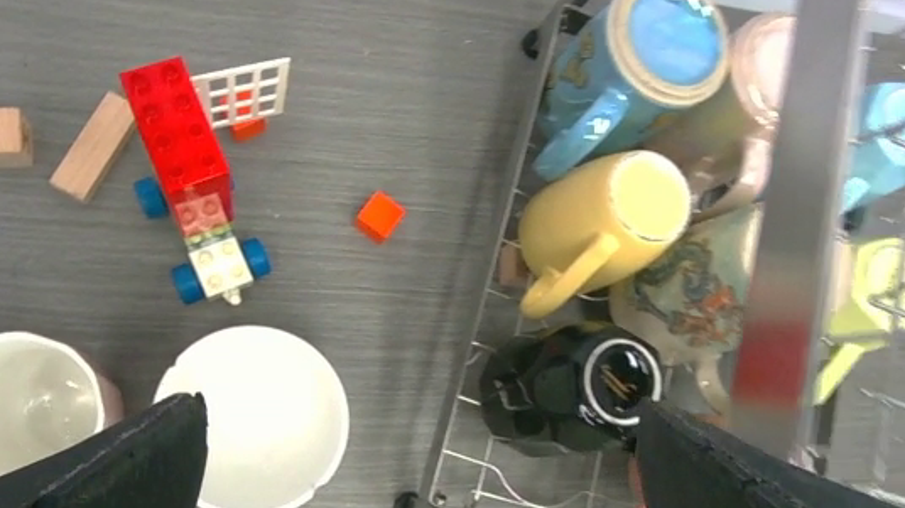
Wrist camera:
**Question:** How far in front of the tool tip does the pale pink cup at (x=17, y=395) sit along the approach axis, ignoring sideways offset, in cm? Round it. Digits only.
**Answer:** 16

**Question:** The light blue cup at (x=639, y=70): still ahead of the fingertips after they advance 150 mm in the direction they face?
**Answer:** yes

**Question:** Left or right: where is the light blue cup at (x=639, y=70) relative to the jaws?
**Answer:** right

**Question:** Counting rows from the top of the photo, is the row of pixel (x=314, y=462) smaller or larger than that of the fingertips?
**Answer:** larger

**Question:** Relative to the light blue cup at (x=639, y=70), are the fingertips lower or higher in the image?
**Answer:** lower

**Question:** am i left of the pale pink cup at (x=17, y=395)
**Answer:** no

